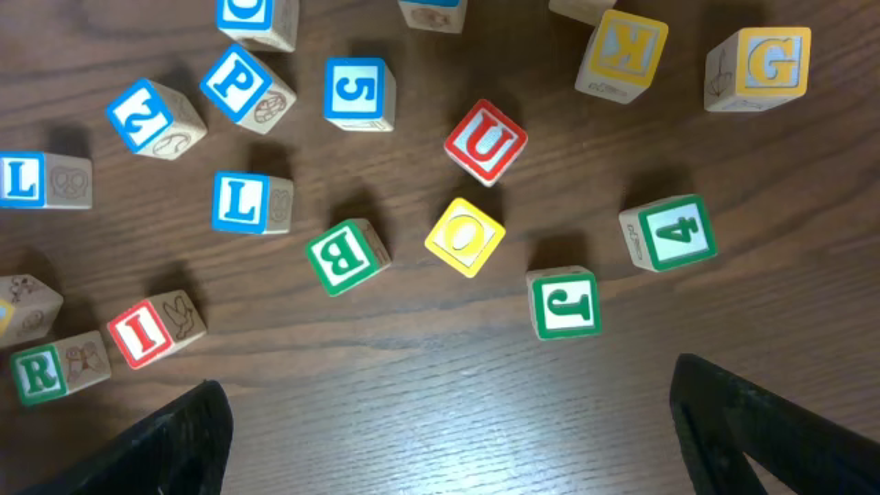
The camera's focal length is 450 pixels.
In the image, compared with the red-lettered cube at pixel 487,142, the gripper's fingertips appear lower.
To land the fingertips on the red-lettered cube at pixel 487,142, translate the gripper 2 cm to the right, 3 cm up and 14 cm forward.
